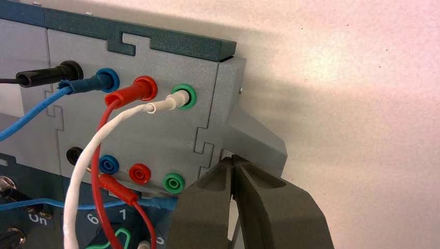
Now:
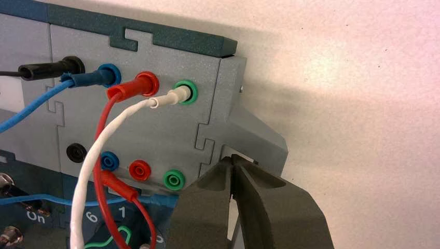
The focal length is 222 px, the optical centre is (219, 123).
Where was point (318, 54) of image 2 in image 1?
[318, 55]
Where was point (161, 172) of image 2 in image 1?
[161, 175]
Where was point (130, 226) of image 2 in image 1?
[129, 229]
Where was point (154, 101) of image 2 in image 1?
[152, 107]
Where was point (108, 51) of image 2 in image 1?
[106, 56]
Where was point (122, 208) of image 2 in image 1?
[123, 211]
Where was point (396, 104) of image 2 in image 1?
[397, 104]
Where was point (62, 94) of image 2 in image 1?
[61, 100]
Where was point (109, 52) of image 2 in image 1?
[107, 57]
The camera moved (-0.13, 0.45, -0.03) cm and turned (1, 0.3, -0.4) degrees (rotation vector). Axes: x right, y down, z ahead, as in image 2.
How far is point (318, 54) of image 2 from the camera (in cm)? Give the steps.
Same point in image 1: (318, 55)
Lens distortion: small
Corrected for the turn = (318, 55) rotated by (-1, -0.3, 0.4) degrees = (317, 60)
Shift in y = 60 - 54 = 6 px, too small to triangulate
Depth ≈ 18.2 cm
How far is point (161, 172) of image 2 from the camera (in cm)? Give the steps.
Same point in image 1: (161, 175)
Lens distortion: small
Corrected for the turn = (161, 175) rotated by (-1, -0.3, 0.4) degrees = (159, 179)
Shift in y = 179 - 172 = 7 px, too small to triangulate
Depth ≈ 14.3 cm
